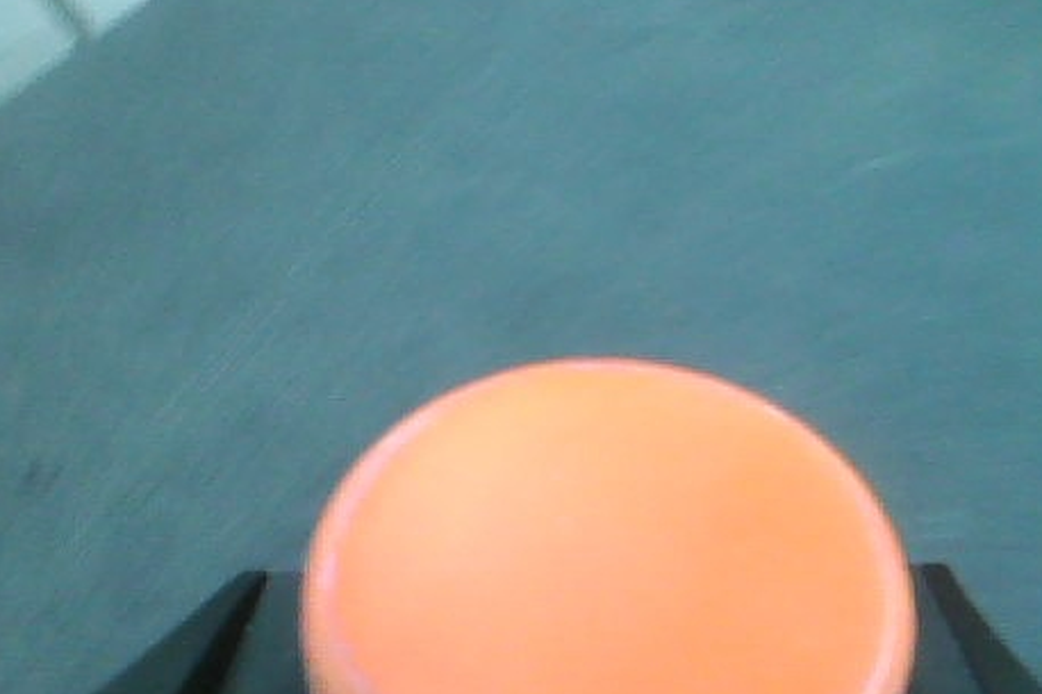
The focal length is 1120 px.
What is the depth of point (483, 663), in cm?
7.8
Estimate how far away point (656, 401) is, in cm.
9.8
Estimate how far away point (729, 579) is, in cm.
8.4
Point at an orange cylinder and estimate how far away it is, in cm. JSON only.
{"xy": [608, 604], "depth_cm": 8.2}
